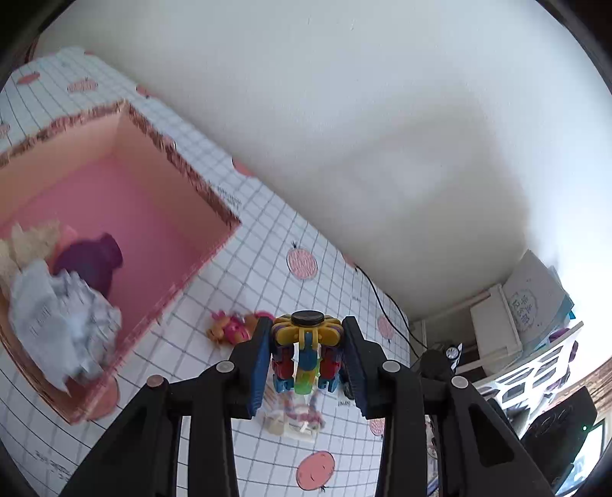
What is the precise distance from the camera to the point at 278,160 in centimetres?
44.0

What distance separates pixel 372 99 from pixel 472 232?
37.7cm

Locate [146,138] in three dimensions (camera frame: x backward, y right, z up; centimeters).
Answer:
(-19.3, -17.8, 13.7)

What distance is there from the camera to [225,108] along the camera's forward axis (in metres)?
0.374

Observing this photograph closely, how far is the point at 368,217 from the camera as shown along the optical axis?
0.494m

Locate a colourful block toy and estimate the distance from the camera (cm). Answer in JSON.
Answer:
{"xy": [306, 358], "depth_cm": 10.2}

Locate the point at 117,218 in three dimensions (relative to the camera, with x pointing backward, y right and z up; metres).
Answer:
(-0.202, -0.215, 0.049)

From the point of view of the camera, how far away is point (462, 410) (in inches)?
1.92

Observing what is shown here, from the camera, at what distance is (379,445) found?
1.038 feet

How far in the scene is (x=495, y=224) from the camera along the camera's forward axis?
0.424m

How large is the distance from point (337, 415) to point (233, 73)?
614 millimetres

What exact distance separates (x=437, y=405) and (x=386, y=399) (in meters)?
0.020

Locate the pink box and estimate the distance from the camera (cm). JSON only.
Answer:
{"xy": [126, 214], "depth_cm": 21.4}

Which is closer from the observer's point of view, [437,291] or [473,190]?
[473,190]

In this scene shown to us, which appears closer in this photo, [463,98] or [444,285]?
[463,98]

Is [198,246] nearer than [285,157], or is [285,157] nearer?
[198,246]

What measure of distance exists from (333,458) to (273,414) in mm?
143

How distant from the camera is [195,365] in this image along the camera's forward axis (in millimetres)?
207

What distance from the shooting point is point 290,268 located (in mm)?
374
